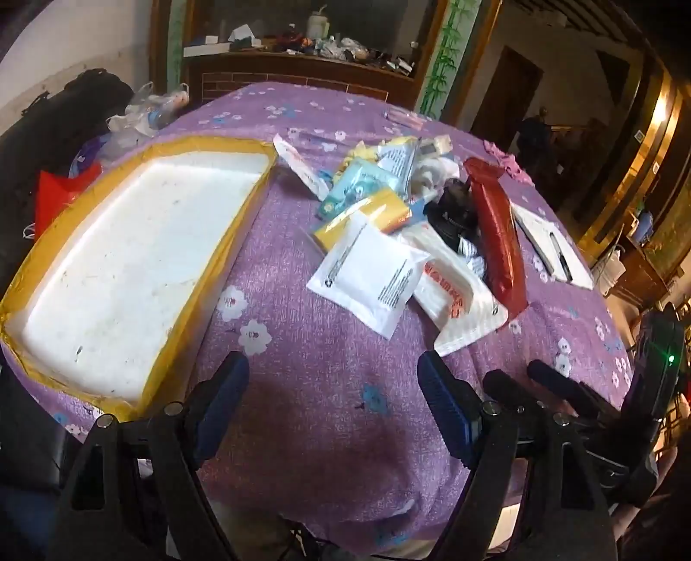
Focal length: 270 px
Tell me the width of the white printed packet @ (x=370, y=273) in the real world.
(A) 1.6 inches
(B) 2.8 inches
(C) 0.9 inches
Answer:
(B) 2.8 inches
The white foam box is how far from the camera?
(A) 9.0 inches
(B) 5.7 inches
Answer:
(B) 5.7 inches
